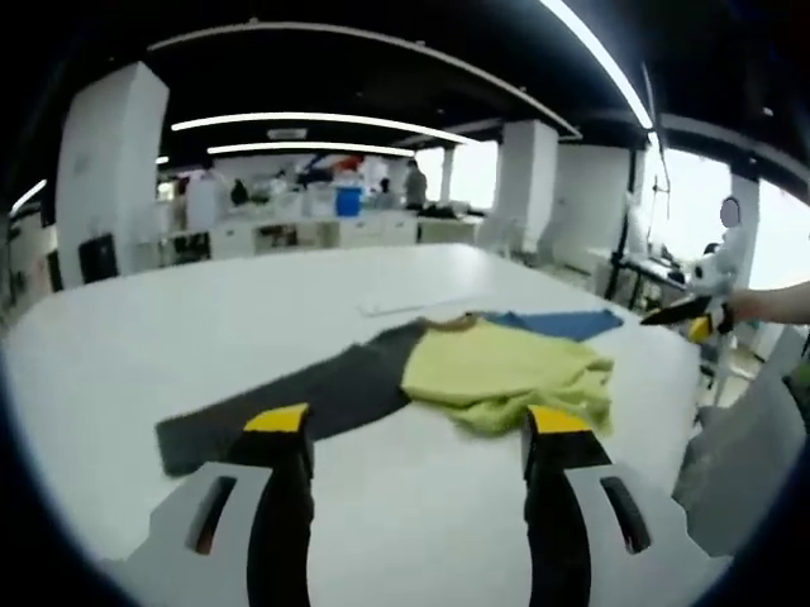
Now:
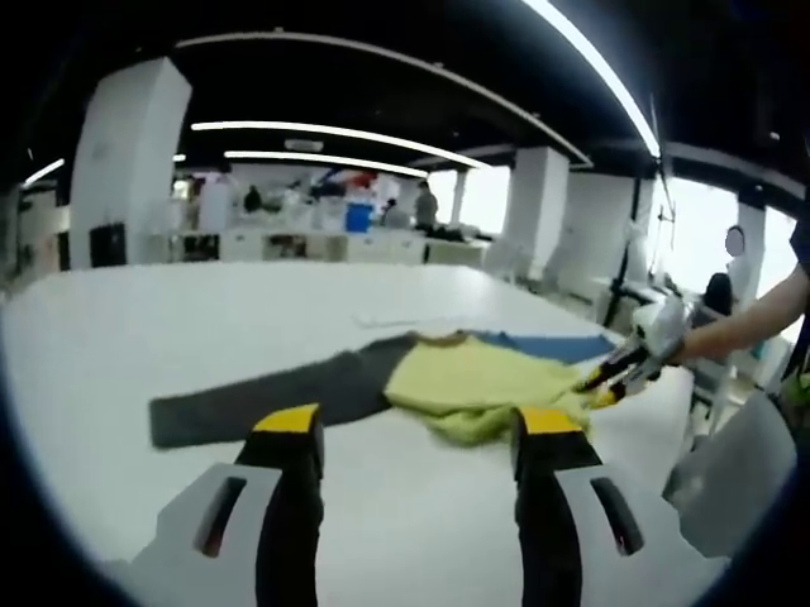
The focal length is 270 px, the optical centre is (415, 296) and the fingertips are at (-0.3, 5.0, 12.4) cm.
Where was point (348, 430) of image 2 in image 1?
[368, 431]
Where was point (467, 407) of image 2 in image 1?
[489, 396]
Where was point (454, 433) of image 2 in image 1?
[481, 423]
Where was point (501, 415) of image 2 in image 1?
[526, 401]
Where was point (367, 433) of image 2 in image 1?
[388, 432]
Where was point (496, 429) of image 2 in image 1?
[521, 416]
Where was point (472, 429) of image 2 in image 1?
[499, 418]
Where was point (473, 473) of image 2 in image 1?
[497, 464]
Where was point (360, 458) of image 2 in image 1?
[374, 455]
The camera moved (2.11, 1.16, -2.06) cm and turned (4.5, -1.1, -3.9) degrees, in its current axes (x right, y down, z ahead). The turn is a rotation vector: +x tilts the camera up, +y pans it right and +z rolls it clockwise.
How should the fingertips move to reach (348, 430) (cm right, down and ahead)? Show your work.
In image 1: (368, 431)
Lens distortion: too large to triangulate
Depth: about 27.0 cm
Right of the camera: about -7.5 cm
Down from the camera: about 15.1 cm
From the fingertips = (right, down, depth) - fingertips = (-7.5, 15.1, 27.0) - (-0.3, 5.0, 12.4) = (-7.2, 10.1, 14.6) cm
Between the fingers? no
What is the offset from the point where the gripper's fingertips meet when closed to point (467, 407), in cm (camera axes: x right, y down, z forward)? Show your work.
In image 1: (489, 396)
Lens distortion: too large to triangulate
Depth: about 30.1 cm
Right of the camera: about 6.3 cm
Down from the camera: about 13.4 cm
From the fingertips = (right, down, depth) - fingertips = (6.3, 13.4, 30.1) - (-0.3, 5.0, 12.4) = (6.6, 8.4, 17.7) cm
Between the fingers? no
